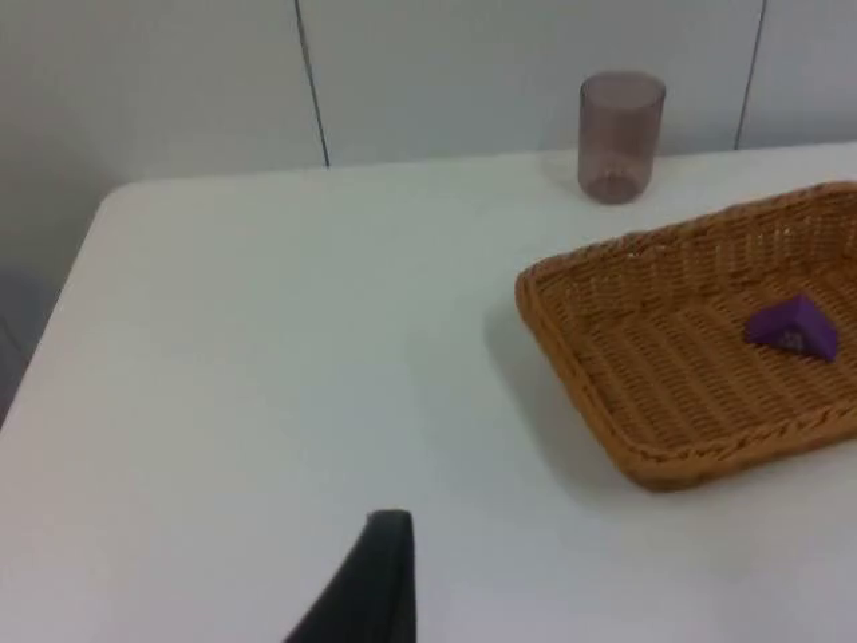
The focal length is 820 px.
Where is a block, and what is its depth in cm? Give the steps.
Pixel: (793, 327)
Edge pixels: (788, 351), (801, 295)
Size in pixels = √((801 - 788)² + (351 - 295)²) = 57 px
Physical size ≈ 4.0 cm
Depth = focal length · physical size / size in pixels = 820 · 4.0 / 57 = 57.5 cm
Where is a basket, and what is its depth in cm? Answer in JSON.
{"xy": [630, 389], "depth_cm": 56.8}
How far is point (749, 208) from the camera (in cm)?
62.1
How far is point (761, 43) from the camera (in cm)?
76.3
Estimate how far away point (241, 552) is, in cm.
49.4
